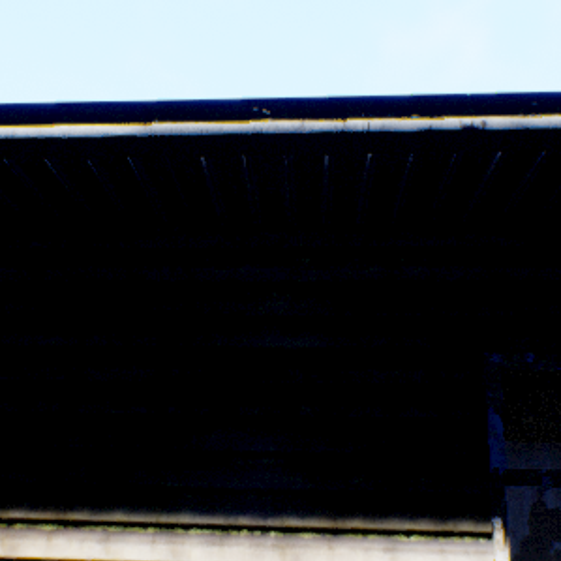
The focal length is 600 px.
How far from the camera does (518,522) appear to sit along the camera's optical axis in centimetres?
1257

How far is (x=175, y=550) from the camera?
3548 millimetres

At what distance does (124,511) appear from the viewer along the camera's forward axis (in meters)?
3.66

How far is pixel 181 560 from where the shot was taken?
3.53 metres

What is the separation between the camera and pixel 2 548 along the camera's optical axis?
360cm

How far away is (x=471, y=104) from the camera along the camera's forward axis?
3.11 m

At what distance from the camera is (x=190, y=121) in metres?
3.22

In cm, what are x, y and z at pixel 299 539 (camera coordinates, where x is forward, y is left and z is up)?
(354, -11, -163)

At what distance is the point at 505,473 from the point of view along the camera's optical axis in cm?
364

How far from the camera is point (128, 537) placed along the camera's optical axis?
359cm

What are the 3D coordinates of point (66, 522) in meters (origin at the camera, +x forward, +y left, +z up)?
(3.64, 1.39, -1.58)
